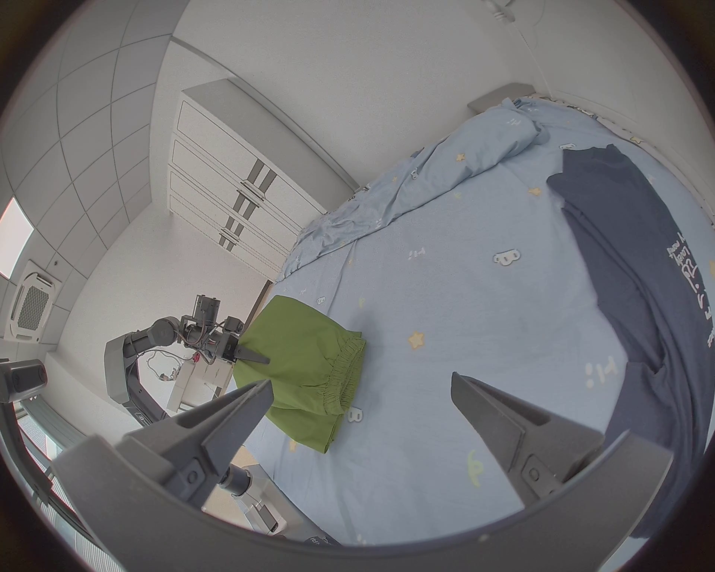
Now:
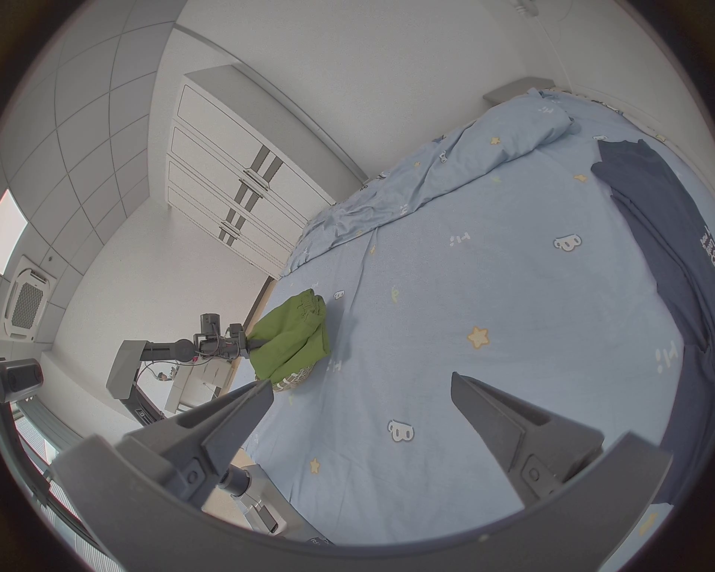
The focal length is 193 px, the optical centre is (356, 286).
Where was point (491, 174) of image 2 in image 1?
[455, 190]
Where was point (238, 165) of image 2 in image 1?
[236, 176]
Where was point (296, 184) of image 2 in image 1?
[290, 195]
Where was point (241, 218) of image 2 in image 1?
[240, 225]
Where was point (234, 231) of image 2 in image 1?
[233, 237]
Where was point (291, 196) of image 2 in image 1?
[285, 205]
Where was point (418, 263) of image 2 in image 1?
[382, 274]
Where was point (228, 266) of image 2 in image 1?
[229, 270]
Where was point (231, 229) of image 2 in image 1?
[230, 235]
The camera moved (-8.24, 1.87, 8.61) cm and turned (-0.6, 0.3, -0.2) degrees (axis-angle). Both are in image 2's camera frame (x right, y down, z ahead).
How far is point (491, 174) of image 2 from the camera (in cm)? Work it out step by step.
In image 1: (455, 190)
Lens distortion: too large to triangulate
Estimated depth ≈ 43.8 cm
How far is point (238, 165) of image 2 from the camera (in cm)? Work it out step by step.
In image 1: (236, 176)
Lens distortion: too large to triangulate
Estimated depth ≈ 116.7 cm
